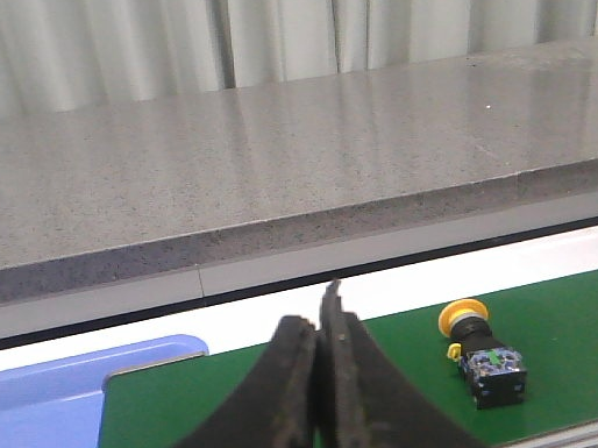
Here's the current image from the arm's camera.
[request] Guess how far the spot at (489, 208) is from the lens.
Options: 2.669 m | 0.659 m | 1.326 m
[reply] 0.659 m
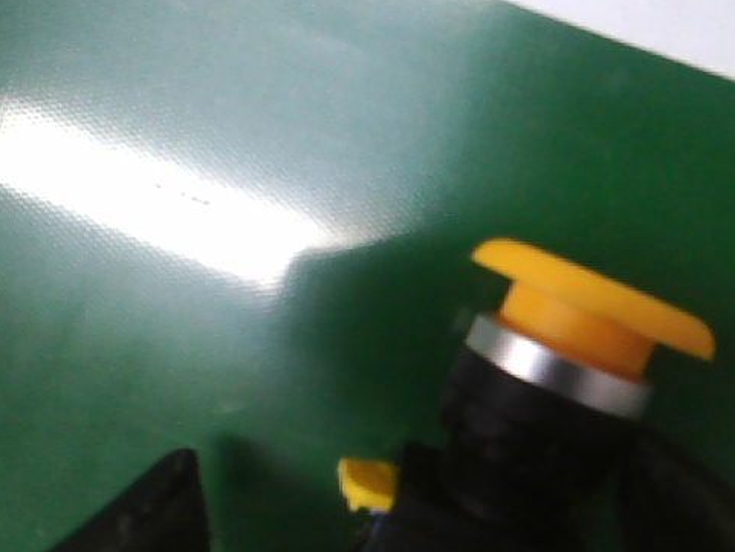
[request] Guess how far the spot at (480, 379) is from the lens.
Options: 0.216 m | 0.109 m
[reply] 0.109 m
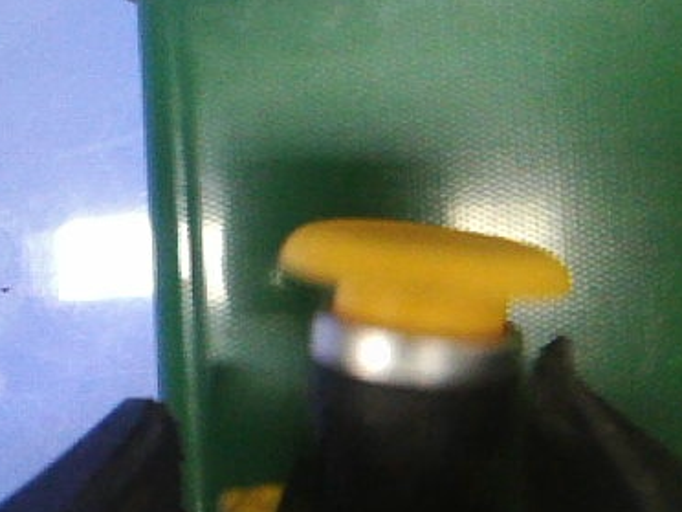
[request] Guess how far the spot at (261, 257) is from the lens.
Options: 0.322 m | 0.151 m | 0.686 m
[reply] 0.151 m
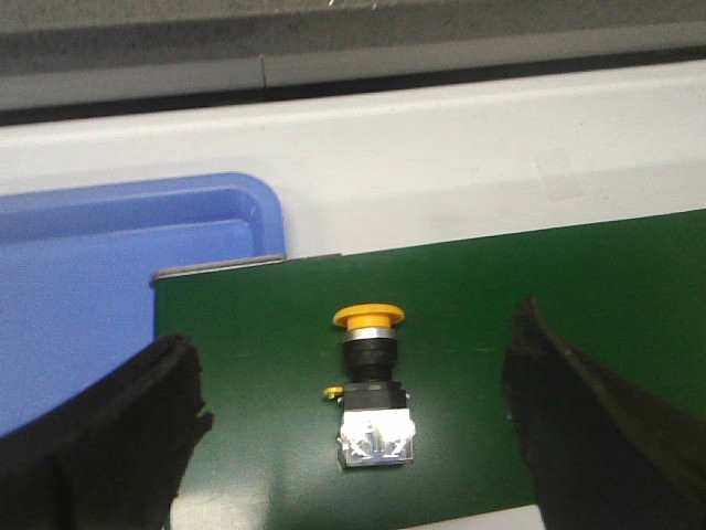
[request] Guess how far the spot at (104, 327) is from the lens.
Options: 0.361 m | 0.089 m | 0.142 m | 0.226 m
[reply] 0.361 m
